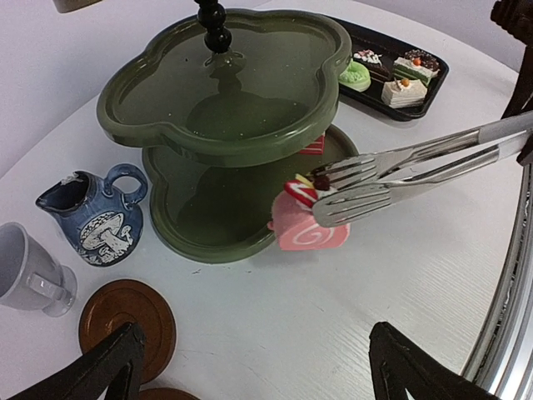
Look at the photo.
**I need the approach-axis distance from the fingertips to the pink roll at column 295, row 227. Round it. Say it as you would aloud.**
Twelve centimetres.

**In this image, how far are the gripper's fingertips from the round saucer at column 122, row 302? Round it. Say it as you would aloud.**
Twenty-two centimetres.

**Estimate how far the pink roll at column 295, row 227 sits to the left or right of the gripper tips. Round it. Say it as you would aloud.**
Right: three centimetres.

